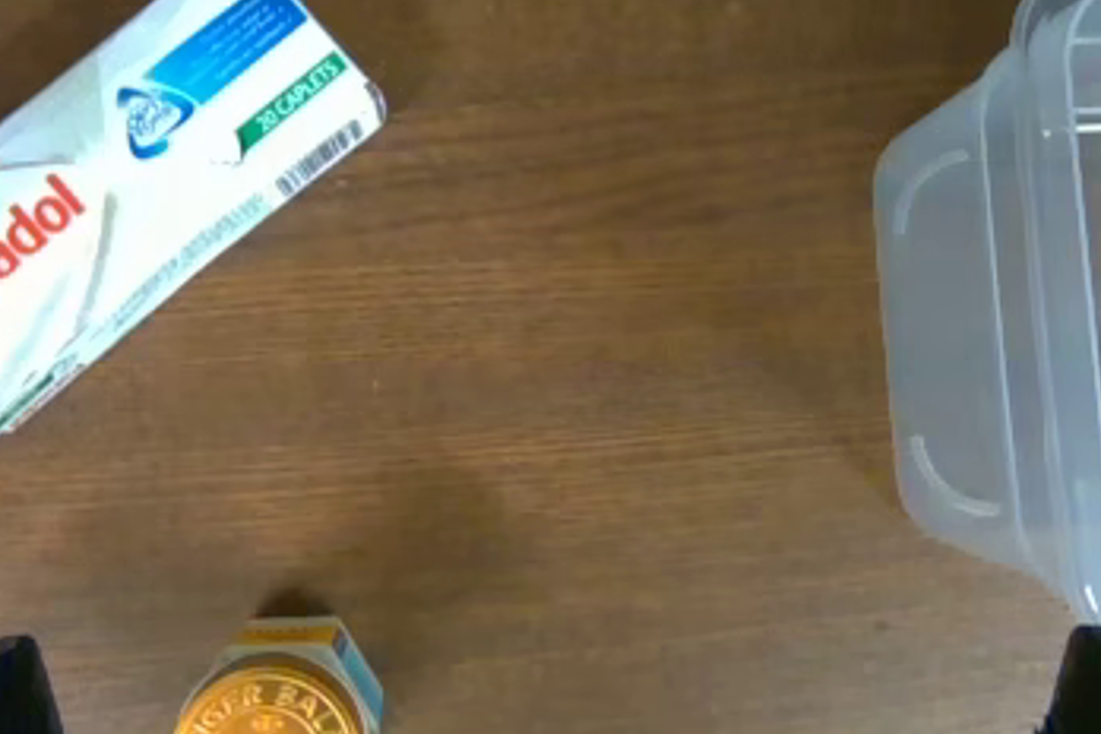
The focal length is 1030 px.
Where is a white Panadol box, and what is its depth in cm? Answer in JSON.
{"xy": [14, 264], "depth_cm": 22.7}
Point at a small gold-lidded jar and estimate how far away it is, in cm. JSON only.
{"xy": [283, 716], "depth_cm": 20.4}
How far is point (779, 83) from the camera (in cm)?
28.3
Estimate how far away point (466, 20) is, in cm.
27.4
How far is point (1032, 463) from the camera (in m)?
0.192
